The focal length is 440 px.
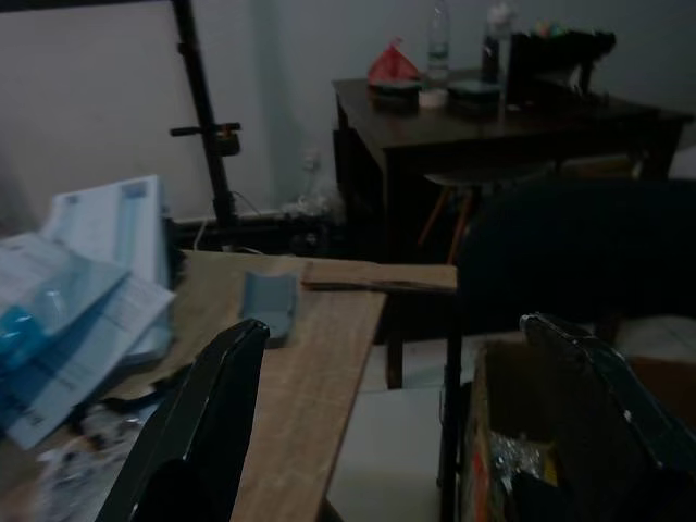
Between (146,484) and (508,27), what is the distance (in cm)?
136.4

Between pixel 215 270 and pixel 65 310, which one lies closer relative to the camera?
pixel 65 310

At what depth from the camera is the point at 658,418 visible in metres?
0.069

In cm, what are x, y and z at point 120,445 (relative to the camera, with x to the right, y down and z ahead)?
(-14.6, 11.5, 28.0)

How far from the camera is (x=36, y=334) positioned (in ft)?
1.051

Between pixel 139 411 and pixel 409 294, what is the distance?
23.5 centimetres

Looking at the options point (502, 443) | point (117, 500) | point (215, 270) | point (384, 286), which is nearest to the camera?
point (117, 500)

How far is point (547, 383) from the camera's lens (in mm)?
97

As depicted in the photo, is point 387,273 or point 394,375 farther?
point 394,375

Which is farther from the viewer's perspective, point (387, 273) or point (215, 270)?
point (215, 270)

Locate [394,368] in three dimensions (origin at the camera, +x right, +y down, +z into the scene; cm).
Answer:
(11.5, 28.8, 122.3)

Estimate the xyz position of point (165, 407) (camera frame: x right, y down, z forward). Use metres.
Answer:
(-0.031, 0.024, 0.075)

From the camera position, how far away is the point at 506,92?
1.216 m

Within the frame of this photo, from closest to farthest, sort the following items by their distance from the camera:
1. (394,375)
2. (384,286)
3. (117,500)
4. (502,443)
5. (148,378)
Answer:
(117,500) → (148,378) → (384,286) → (502,443) → (394,375)

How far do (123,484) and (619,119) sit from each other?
43.70 inches

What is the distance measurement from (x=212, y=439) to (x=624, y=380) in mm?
70

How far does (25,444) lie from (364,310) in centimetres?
26.3

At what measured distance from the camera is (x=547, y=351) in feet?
0.320

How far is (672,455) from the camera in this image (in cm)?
6.4

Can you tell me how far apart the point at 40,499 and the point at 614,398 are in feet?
0.974

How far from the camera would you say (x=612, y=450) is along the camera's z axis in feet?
0.239

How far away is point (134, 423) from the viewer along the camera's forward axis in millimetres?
300

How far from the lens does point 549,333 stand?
0.096 metres
